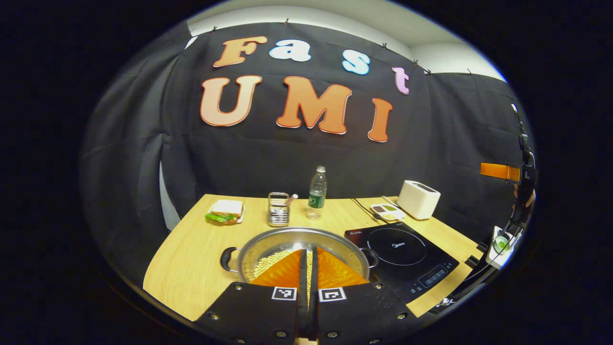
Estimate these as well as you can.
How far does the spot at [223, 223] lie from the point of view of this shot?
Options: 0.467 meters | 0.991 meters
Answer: 0.467 meters
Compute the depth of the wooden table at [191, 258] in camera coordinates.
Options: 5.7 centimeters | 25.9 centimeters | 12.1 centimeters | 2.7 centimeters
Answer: 25.9 centimeters
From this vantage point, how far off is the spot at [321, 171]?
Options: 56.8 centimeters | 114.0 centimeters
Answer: 56.8 centimeters
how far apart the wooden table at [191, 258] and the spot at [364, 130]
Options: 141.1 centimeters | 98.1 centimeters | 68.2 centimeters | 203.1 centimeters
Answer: 98.1 centimeters
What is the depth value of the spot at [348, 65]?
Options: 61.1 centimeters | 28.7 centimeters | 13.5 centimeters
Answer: 61.1 centimeters
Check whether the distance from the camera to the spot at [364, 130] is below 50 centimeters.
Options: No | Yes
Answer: No
